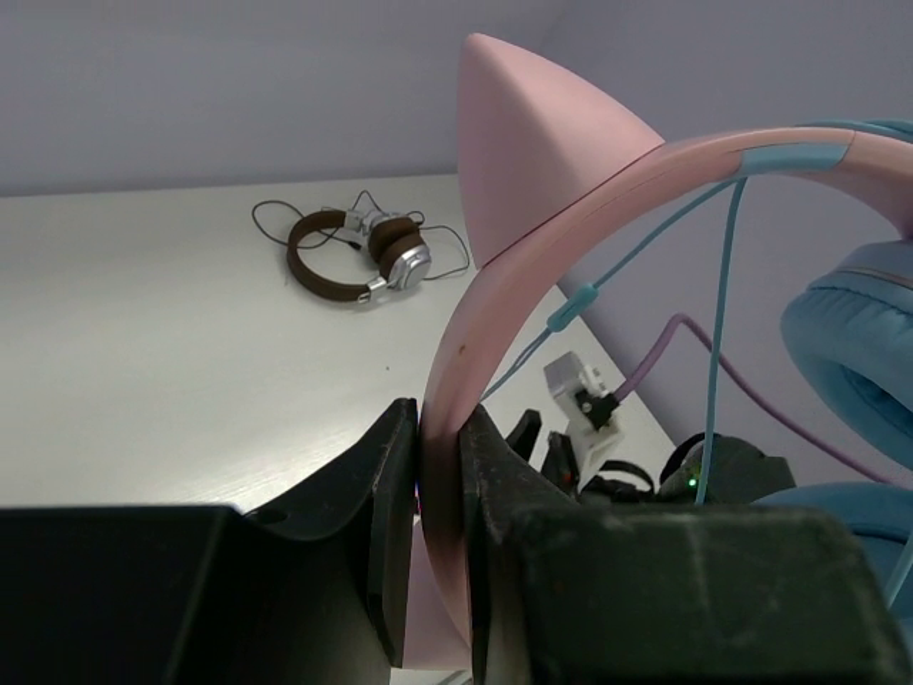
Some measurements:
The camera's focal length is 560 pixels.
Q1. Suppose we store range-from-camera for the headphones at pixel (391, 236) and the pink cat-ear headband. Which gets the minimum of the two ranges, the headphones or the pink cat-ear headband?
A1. the pink cat-ear headband

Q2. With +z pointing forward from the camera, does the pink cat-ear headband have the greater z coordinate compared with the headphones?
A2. no

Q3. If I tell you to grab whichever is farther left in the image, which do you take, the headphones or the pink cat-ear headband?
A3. the headphones

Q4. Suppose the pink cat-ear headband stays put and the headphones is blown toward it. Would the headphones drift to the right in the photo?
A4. yes

